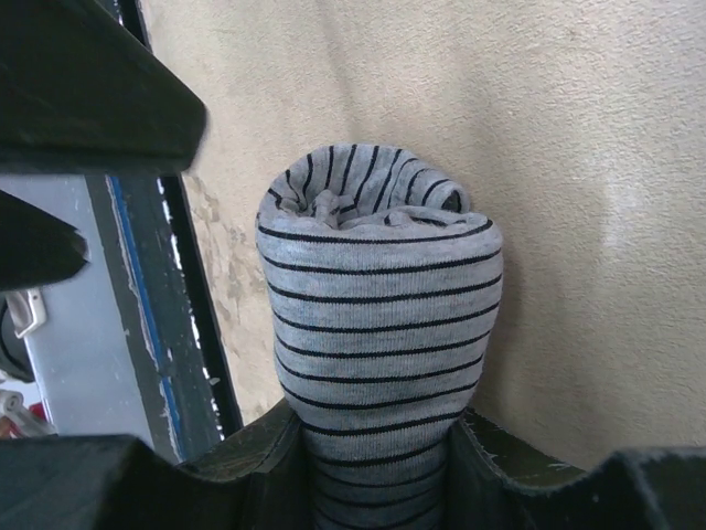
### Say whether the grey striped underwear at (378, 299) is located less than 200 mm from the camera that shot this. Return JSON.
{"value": true}

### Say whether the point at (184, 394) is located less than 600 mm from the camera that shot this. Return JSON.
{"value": true}

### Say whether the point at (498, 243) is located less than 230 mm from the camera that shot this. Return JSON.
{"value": true}

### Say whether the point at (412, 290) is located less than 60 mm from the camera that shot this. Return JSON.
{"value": false}

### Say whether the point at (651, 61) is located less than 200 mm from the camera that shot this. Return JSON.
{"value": true}

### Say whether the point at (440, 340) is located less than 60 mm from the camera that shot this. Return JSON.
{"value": false}

